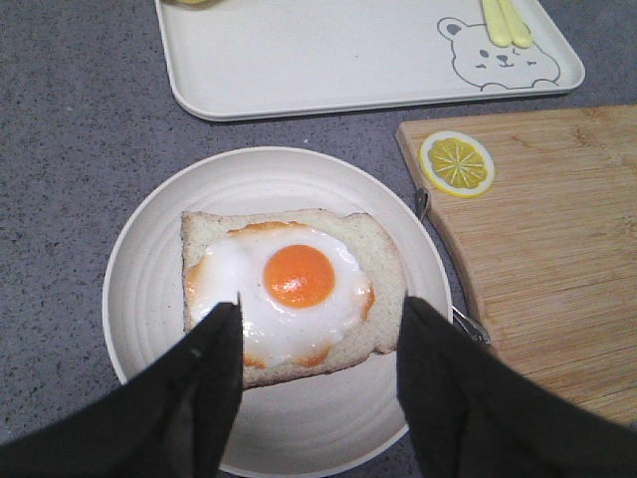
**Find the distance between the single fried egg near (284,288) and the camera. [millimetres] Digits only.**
277

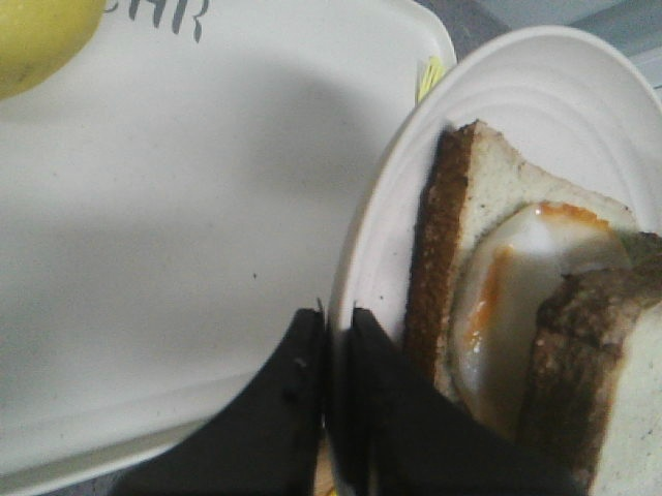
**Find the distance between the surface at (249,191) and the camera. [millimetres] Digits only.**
257

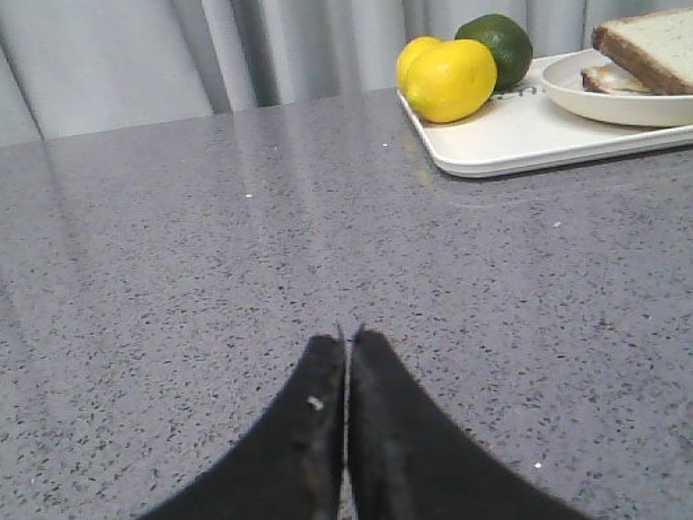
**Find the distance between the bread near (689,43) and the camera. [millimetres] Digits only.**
433

